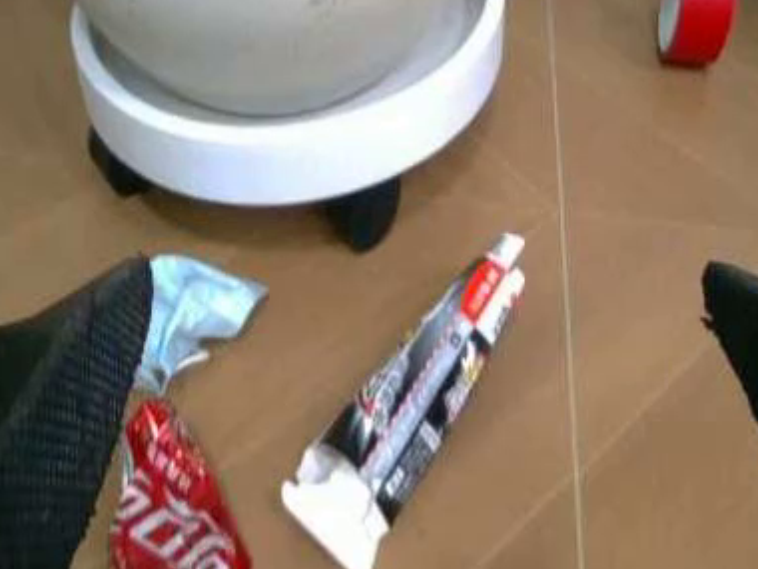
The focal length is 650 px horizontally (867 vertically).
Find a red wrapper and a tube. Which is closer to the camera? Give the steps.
Red wrapper: at (182, 524), depth ≈ 38.5 cm
Tube: at (415, 400), depth ≈ 43.4 cm
Depths: 38.5 < 43.4
Closer to the camera: red wrapper
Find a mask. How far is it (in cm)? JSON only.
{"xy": [192, 318], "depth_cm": 48.4}
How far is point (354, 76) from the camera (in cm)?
48.9
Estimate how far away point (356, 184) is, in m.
0.501
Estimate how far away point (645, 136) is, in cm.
63.2
